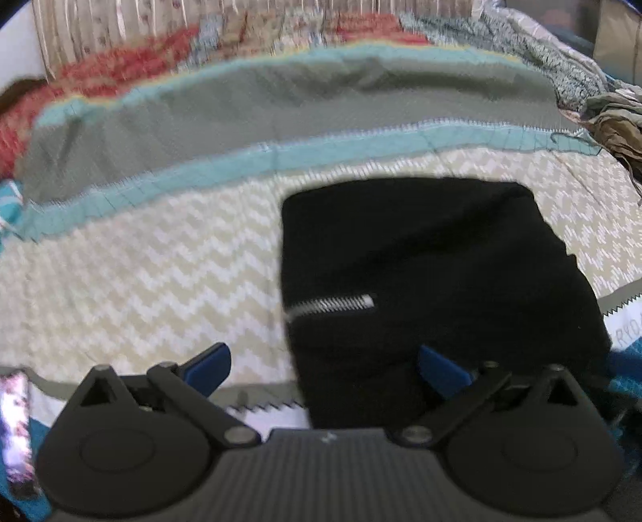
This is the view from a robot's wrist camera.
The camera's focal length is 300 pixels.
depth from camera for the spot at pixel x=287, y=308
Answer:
Seen from the camera, the spot at pixel x=287, y=308 lies at a depth of 0.189 meters.
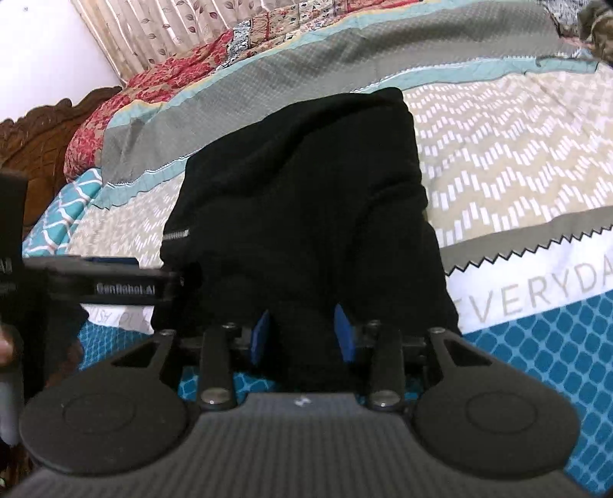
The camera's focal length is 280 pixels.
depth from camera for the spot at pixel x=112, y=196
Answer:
Seen from the camera, the spot at pixel x=112, y=196 lies at a depth of 0.703 meters.
